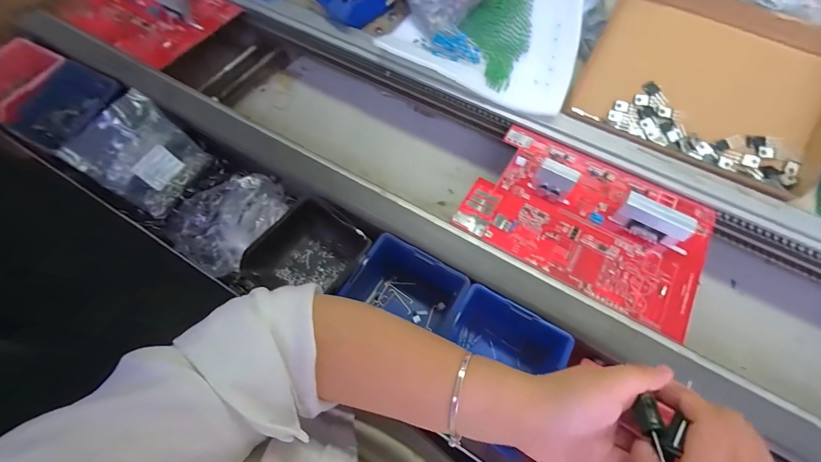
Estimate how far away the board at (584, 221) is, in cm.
45.0
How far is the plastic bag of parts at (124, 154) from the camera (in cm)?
49.2
